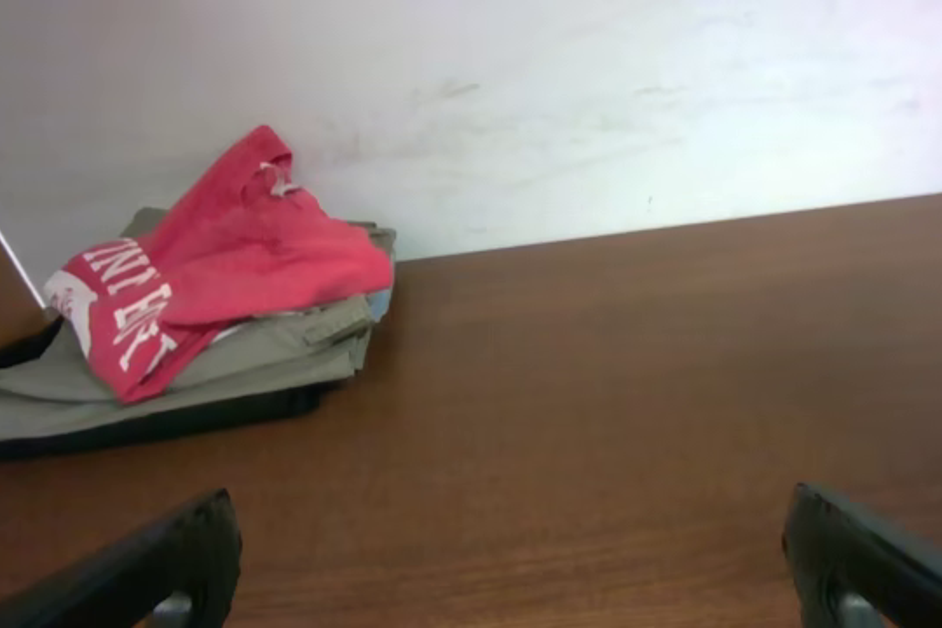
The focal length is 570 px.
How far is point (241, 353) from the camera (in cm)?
40.7
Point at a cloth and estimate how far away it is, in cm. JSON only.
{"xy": [245, 255], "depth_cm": 44.6}
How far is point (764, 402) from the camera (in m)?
0.363
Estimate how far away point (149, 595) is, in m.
0.073
